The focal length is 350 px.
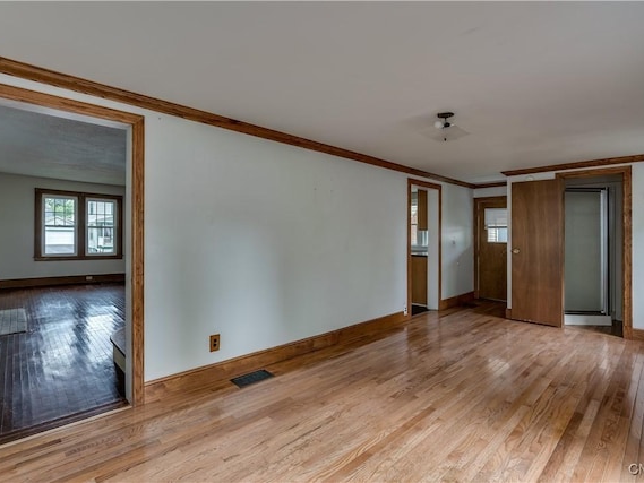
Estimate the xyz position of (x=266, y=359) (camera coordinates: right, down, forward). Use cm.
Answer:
(-53, 113, 332)

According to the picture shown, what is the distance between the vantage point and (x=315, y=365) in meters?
3.34

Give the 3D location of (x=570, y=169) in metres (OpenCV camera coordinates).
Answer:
(3.36, -0.98, 4.80)

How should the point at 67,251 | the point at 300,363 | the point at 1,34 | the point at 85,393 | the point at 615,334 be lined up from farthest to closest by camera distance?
1. the point at 67,251
2. the point at 615,334
3. the point at 300,363
4. the point at 85,393
5. the point at 1,34

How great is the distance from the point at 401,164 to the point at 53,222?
25.9ft

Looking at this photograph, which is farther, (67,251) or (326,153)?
(67,251)

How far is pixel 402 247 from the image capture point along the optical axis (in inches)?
200

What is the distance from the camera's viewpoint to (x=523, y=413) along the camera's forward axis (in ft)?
8.18

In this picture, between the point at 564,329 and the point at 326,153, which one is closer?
the point at 326,153

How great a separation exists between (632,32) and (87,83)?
3.08 m

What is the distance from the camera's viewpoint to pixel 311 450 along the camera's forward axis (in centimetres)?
203

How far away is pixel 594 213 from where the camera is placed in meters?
5.21

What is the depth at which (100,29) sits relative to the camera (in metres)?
1.68

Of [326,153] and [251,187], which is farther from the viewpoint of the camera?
[326,153]

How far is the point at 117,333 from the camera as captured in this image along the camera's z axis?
356 centimetres

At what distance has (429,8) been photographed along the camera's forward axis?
153 centimetres

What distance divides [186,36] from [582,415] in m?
3.44

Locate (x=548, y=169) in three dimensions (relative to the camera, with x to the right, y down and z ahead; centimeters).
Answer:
(316, -101, 496)

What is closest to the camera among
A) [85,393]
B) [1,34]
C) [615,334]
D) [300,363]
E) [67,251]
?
[1,34]

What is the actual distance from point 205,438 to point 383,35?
2.50 metres

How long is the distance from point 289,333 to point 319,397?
0.97 m

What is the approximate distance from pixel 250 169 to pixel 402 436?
2440mm

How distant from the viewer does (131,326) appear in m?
2.50
